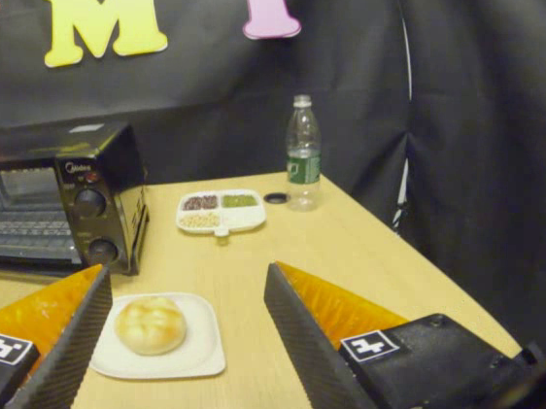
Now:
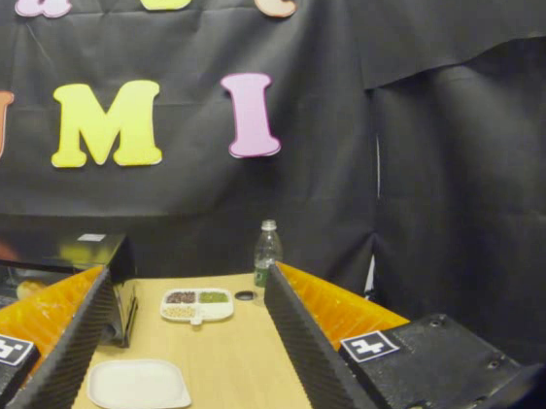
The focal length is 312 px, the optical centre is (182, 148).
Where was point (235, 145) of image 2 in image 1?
[250, 25]
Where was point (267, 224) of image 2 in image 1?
[300, 100]
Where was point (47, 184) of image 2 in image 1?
[41, 88]
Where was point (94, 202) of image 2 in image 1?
[95, 100]
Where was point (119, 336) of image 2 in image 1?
[123, 258]
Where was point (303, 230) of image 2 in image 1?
[332, 123]
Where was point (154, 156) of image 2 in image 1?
[159, 43]
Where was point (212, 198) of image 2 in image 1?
[228, 88]
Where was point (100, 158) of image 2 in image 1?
[98, 50]
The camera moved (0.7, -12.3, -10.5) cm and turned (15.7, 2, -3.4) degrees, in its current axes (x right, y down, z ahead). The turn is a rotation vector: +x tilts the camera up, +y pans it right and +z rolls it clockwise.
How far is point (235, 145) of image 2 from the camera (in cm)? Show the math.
Match in image 1: (250, 25)
Lens distortion: too large to triangulate
Estimated depth ~ 95.8 cm
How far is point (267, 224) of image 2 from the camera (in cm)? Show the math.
Match in image 1: (300, 100)
Lens distortion: too large to triangulate
Estimated depth ~ 62.6 cm
